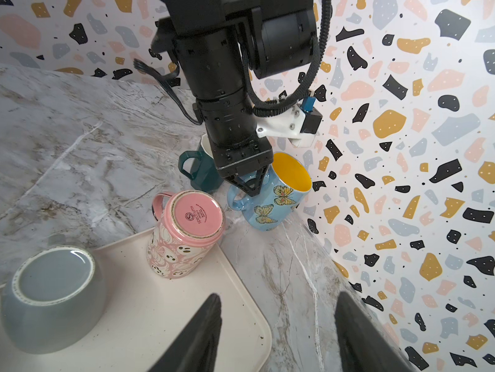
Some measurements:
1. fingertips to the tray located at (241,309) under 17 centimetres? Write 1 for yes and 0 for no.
0
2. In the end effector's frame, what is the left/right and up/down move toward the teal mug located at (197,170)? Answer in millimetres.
Go 161 millimetres left and 81 millimetres down.
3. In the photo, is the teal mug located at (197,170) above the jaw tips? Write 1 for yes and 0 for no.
1.
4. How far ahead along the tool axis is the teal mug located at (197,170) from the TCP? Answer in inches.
13.1 inches in the pointing direction.
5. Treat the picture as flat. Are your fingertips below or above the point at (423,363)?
The fingertips appear above the point at (423,363) in the picture.
